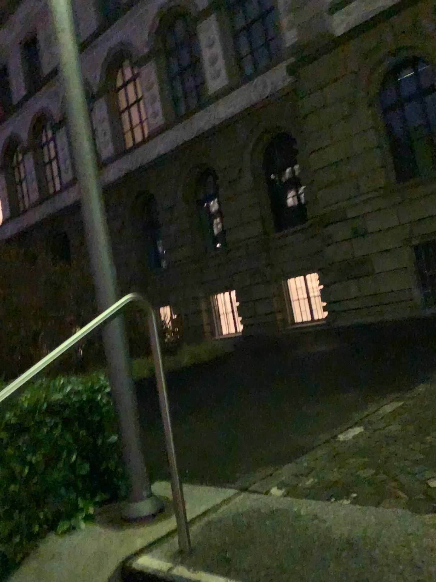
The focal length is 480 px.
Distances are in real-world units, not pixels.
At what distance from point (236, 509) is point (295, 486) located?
32 centimetres

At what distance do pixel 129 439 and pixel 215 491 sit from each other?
51 centimetres

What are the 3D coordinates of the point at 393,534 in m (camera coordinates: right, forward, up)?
(0.61, 1.67, -0.86)

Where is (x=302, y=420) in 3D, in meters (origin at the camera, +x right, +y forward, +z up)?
(0.63, 3.56, -1.00)

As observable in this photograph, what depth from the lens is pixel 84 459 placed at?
248 cm

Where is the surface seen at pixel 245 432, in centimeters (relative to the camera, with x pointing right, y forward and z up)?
(21, 359, -109)

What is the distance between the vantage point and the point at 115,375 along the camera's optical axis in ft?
7.56

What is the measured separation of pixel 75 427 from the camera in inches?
98.7

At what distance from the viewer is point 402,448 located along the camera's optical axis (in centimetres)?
249

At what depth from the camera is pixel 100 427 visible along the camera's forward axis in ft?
8.46

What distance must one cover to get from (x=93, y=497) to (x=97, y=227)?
54.0 inches

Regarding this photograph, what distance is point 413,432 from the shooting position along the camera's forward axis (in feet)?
8.89

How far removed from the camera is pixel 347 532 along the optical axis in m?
1.75

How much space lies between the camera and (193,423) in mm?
4320

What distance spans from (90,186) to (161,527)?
5.18ft

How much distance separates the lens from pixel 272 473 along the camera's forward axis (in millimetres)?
2533
